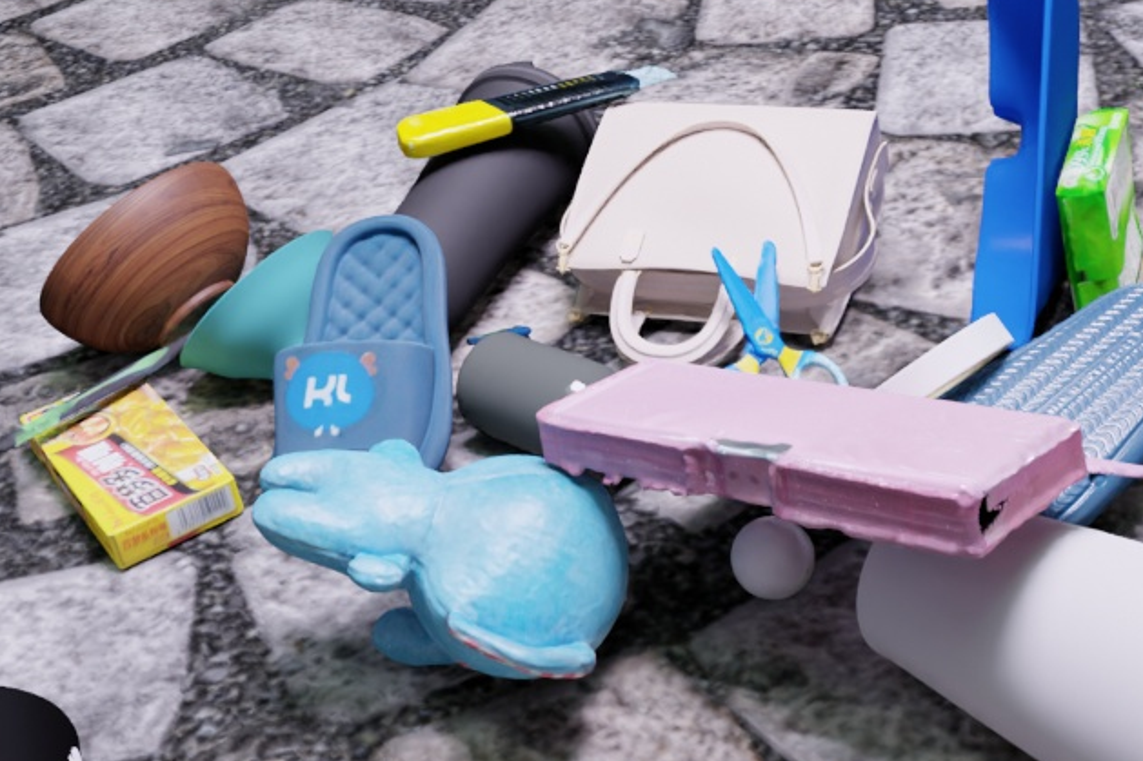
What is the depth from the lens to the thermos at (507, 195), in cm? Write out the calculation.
Opposite edges: (574, 115), (451, 330)
True size across the line of sight ~ 16.1 cm
Size in the image = sqrt((574 - 451)**2 + (330 - 115)**2) = 248 px
Focal length ~ 1670 px
Distance from the camera = focal length * true size / size in the image = 1670 * 16.1 / 248 = 108.4 cm
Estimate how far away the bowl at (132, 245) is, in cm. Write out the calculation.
Opposite edges: (68, 337), (232, 177)
True size across the line of sight ~ 14.4 cm
Size in the image = sqrt((232 - 68)**2 + (337 - 177)**2) = 229 px
Distance from the camera = focal length * true size / size in the image = 1670 * 14.4 / 229 = 105.0 cm
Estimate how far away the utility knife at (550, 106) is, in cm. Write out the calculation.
Opposite edges: (397, 143), (673, 72)
True size across the line of sight ~ 18.1 cm
Size in the image = sqrt((673 - 397)**2 + (143 - 72)**2) = 285 px
Distance from the camera = focal length * true size / size in the image = 1670 * 18.1 / 285 = 106.1 cm
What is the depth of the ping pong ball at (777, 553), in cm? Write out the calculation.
Opposite edges: (729, 557), (815, 557)
True size across the line of sight ~ 4.1 cm
Size in the image = 815 - 729 = 86 px
Distance from the camera = focal length * true size / size in the image = 1670 * 4.1 / 86 = 79.6 cm
